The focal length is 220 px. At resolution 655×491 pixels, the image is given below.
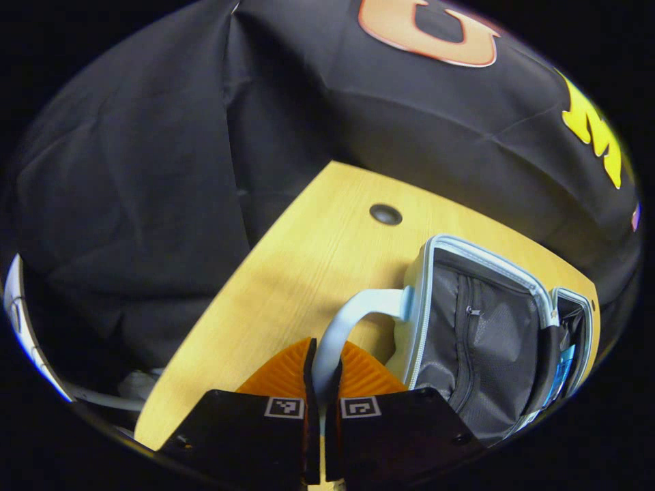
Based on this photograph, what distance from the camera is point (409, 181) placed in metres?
0.385

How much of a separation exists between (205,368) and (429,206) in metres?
0.408

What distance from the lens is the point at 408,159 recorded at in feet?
1.156

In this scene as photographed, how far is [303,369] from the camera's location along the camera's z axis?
3.71 inches

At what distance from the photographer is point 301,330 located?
17.9 centimetres

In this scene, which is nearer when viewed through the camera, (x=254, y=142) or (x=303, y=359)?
(x=303, y=359)

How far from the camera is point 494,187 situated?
12.56 inches

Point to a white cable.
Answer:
(95, 399)

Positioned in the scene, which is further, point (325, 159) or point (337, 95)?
point (325, 159)

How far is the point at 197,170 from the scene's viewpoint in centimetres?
31.2

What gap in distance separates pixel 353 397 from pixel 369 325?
0.412 ft

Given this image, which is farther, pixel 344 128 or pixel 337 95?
pixel 344 128

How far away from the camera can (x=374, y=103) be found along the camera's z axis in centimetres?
29.0

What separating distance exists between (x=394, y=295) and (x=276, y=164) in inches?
15.26

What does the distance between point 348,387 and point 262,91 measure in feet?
1.536

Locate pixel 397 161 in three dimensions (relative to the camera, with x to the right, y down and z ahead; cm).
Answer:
(13.1, -17.9, 36.2)

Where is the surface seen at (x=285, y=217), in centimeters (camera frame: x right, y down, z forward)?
(-5.4, -4.0, 27.0)

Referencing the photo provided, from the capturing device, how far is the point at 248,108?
30.9 cm
